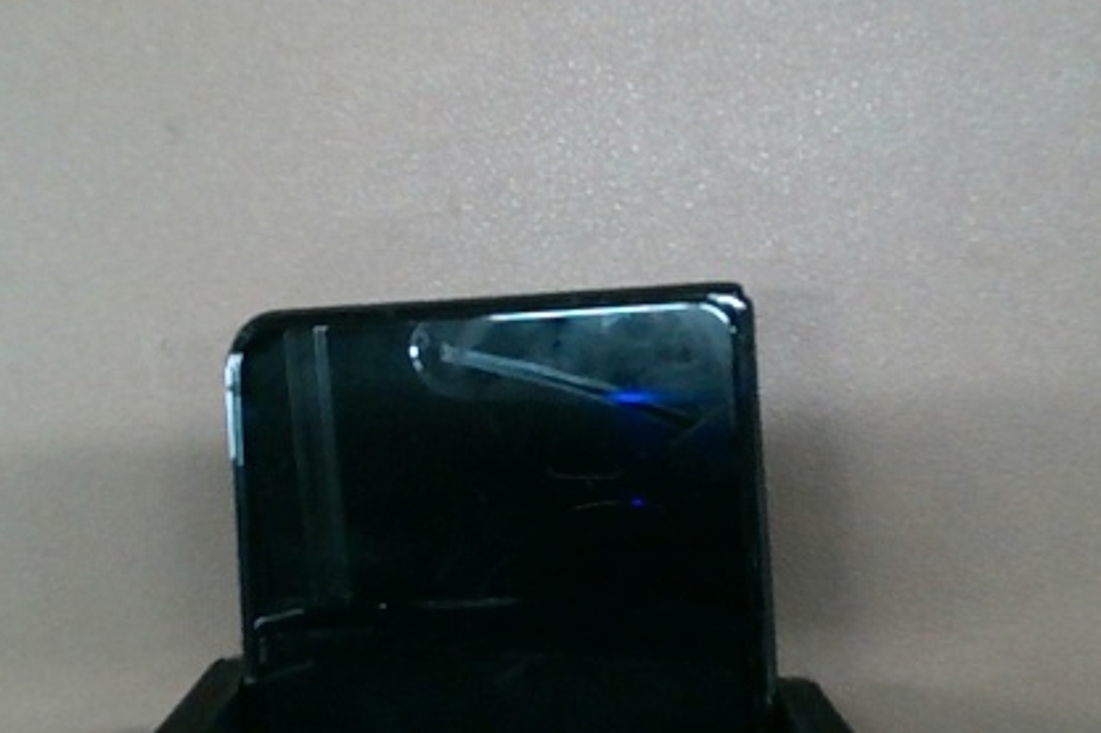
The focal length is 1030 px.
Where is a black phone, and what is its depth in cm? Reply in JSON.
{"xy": [504, 493], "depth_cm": 13.3}
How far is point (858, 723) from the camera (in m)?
0.143
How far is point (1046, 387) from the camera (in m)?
0.142
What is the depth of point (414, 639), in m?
0.133
